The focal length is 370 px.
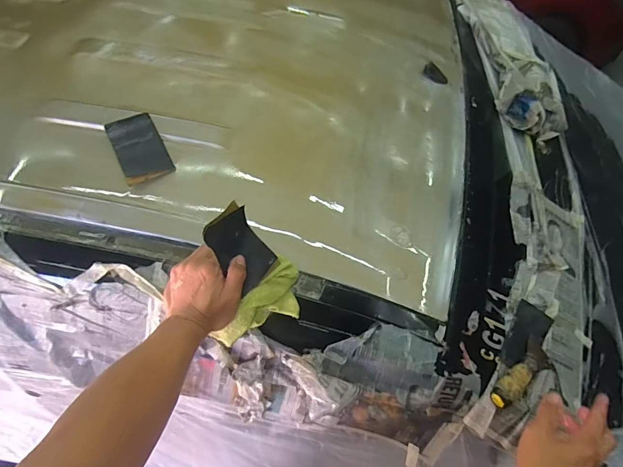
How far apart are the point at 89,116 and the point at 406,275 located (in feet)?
1.839

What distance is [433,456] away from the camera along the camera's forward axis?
0.633m

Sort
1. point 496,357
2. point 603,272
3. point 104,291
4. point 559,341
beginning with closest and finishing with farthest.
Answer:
point 104,291 < point 496,357 < point 559,341 < point 603,272

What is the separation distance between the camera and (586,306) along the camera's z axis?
2.359 ft

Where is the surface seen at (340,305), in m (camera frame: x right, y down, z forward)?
(0.044, 0.107, 0.544)

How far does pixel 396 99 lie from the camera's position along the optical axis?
2.428 feet

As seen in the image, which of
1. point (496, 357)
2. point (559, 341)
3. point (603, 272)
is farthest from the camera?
point (603, 272)

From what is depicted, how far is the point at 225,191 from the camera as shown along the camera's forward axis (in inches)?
22.84

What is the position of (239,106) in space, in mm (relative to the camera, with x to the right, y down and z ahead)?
(-122, -219, 649)

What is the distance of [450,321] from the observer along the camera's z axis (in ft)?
1.903

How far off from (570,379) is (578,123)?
0.761 meters

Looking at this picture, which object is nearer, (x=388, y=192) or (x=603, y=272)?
(x=388, y=192)

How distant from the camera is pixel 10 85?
653 millimetres

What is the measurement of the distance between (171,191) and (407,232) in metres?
0.379

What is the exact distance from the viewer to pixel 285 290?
50.6 centimetres

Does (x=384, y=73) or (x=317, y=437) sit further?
(x=384, y=73)

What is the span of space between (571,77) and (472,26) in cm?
70.4

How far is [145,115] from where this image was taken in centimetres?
63.0

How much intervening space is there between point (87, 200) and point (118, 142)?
10.5cm

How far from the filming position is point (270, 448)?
71.7 centimetres

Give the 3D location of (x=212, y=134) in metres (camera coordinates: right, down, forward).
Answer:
(-0.162, -0.163, 0.623)

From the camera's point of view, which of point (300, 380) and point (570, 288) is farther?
point (570, 288)

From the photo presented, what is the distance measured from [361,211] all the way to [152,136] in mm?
358
